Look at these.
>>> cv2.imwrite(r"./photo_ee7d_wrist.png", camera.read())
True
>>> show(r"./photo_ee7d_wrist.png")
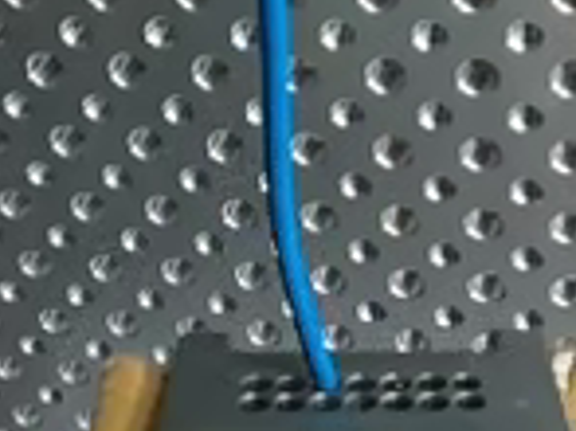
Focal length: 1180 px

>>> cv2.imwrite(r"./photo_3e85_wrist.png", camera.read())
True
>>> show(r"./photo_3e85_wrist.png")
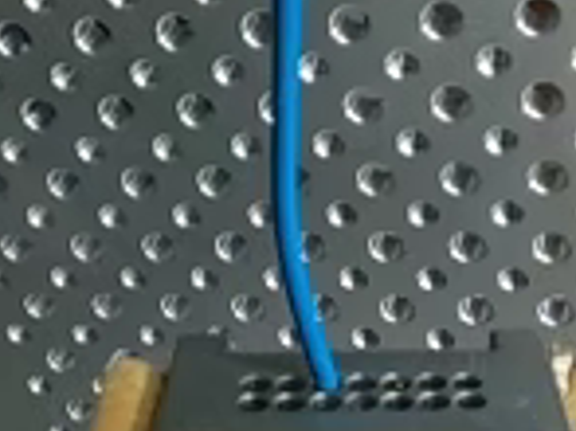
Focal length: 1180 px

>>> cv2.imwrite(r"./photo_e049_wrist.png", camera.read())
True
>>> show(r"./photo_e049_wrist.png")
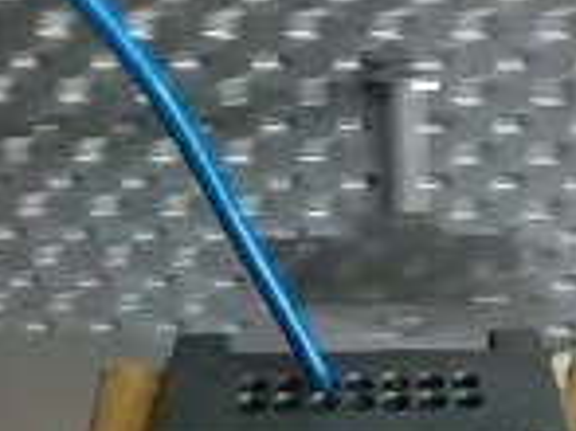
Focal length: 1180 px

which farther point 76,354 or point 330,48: point 76,354
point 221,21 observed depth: 28.7 cm
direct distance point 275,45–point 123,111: 4.6 cm
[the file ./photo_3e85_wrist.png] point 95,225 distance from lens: 30.6 cm
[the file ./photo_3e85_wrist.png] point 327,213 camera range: 28.6 cm
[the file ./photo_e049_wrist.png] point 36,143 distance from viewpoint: 31.6 cm
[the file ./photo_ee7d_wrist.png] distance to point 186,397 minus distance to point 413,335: -18.5 cm
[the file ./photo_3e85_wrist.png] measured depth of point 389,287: 29.5 cm
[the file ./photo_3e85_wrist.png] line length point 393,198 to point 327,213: 1.8 cm
